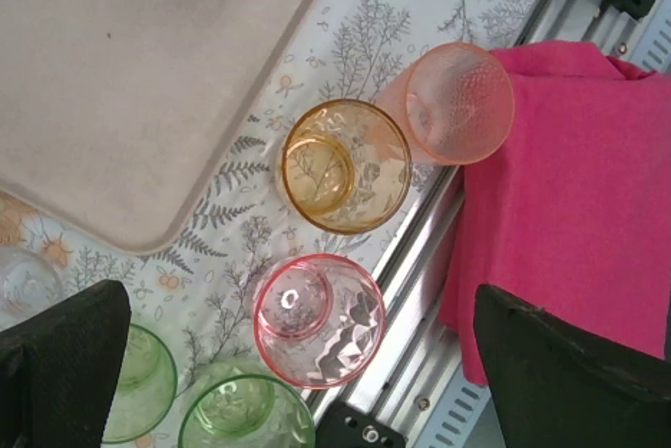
To place the tray at x=81, y=49 at the pink cloth at x=565, y=226, the robot would have to move it horizontally to the right in the image.
Vertical direction of the pink cloth at x=565, y=226 from the tray at x=81, y=49 in the frame: down
